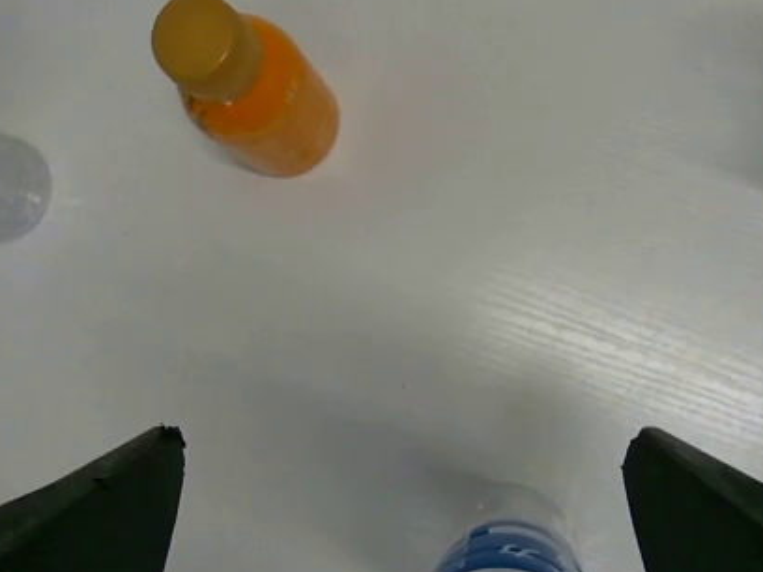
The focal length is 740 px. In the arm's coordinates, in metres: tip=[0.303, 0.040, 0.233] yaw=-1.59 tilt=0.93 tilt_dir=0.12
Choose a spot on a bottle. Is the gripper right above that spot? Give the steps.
Bottle: at (249, 90)
Spot straight below the gripper: (493, 408)
Error right in the picture: about -0.100 m
Error up in the picture: about 0.143 m
Picture right, in the arm's axes = (cos(yaw), sin(yaw)) = (cos(-1.59), sin(-1.59)) = (-0.019, -1.000)
Picture up, in the arm's axes = (-sin(yaw), cos(yaw)) = (1.000, -0.019)
Move = error right * picture right + error up * picture up = -0.100 * (-0.019, -1.000) + 0.143 * (1.000, -0.019) = (0.145, 0.097) m
New position = tip + move = (0.303, 0.040) + (0.145, 0.097) = (0.448, 0.137) m
Distance to move = sqrt(0.145^2 + 0.097^2) = 0.174 m
Lined up (within 0.02 m)? 0.174 >= 0.02, so no
